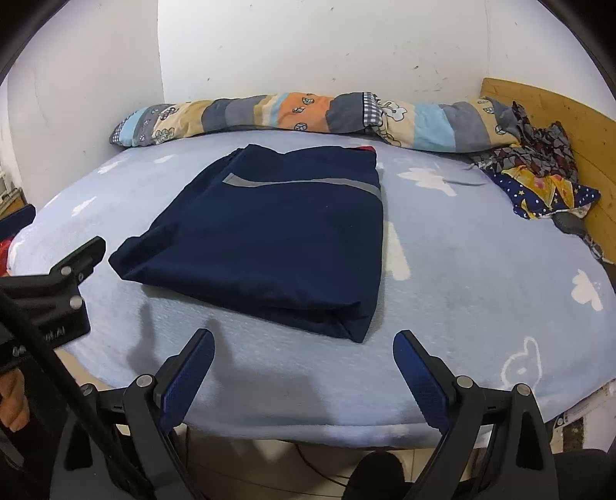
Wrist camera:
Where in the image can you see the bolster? <308, 112>
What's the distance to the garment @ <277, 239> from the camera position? about 0.212 metres
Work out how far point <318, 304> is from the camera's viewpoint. about 0.163 metres
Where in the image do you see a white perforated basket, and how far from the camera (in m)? not in the image
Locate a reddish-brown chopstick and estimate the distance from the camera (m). not in this picture
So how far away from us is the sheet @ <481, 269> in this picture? about 0.233 metres
